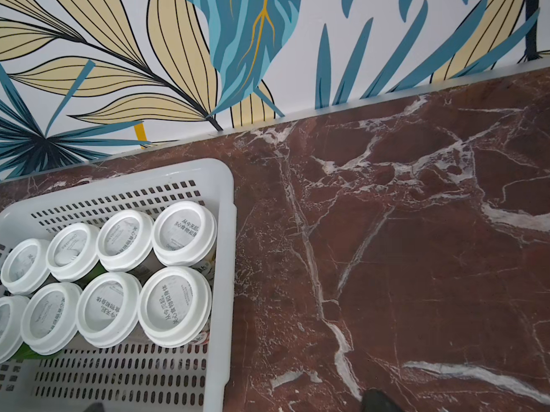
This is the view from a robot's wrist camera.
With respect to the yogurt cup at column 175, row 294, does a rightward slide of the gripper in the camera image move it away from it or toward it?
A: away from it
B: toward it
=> A
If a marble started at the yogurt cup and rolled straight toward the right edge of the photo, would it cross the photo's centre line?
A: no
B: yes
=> B
